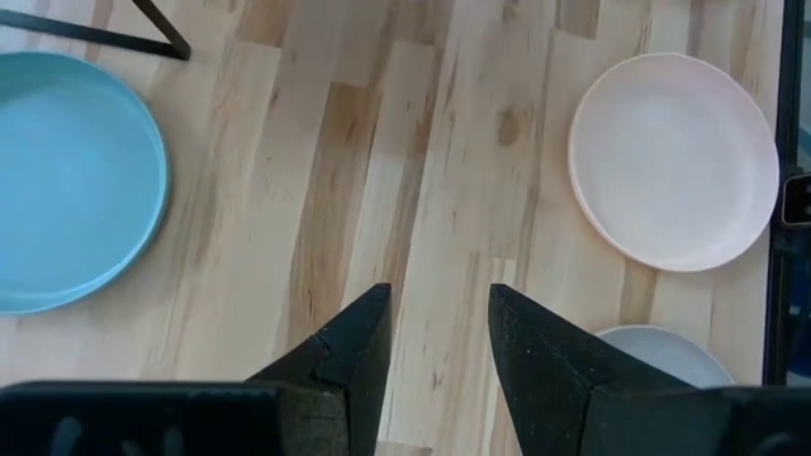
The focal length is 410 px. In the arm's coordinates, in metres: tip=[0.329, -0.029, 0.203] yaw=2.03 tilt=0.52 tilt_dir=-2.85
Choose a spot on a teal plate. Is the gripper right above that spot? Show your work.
Teal plate: at (83, 152)
Spot straight below the gripper: (396, 300)
Error right in the image: about -0.238 m
Error up in the image: about 0.111 m
Image right, in the arm's axes = (cos(yaw), sin(yaw)) = (cos(2.03), sin(2.03)) = (-0.443, 0.896)
Image up, in the arm's axes = (-sin(yaw), cos(yaw)) = (-0.896, -0.443)
Move = error right * image right + error up * image up = -0.238 * (-0.443, 0.896) + 0.111 * (-0.896, -0.443) = (0.006, -0.262) m
Goal = tip + move = (0.329, -0.029) + (0.006, -0.262) = (0.335, -0.291) m
Length of the move = sqrt(0.006^2 + (-0.262)^2) = 0.262 m
Lined up (within 0.02 m)? 0.262 >= 0.02, so no
